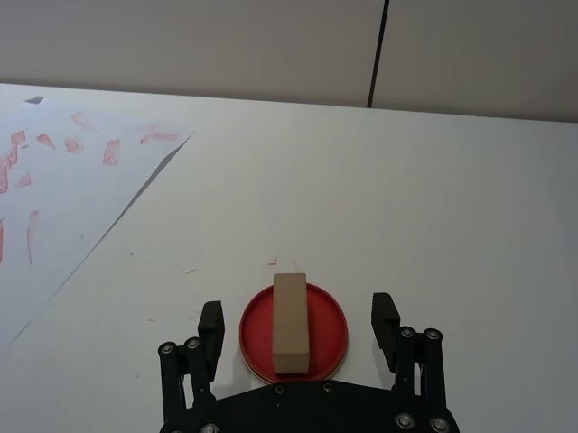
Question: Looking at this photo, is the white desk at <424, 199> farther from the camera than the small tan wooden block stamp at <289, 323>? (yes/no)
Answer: yes

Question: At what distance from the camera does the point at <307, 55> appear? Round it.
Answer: about 15 inches

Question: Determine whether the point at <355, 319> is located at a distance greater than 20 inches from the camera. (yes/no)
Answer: no

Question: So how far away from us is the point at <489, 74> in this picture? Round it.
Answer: about 15 inches

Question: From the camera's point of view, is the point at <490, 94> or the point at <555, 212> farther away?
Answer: the point at <490, 94>

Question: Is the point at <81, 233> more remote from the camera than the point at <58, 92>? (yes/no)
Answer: no

